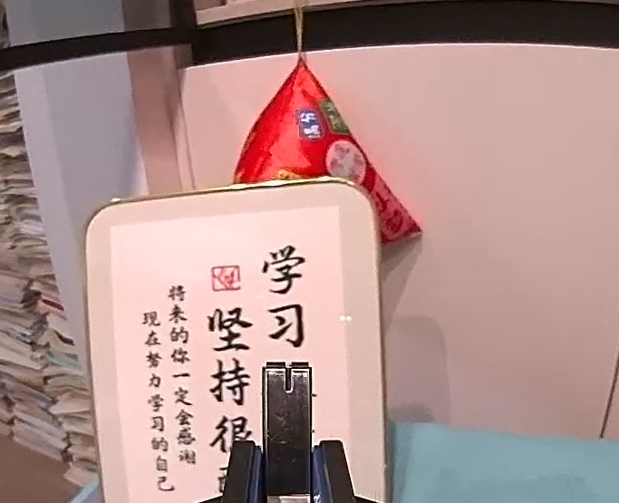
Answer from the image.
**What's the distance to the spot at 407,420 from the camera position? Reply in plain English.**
Its depth is about 668 millimetres.

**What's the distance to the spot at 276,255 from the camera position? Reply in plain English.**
Its depth is about 336 millimetres.

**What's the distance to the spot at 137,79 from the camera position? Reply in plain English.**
Its depth is about 605 millimetres.

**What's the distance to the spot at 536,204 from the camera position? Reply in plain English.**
Its depth is about 521 millimetres.

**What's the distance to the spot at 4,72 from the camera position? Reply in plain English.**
Its depth is about 426 millimetres.

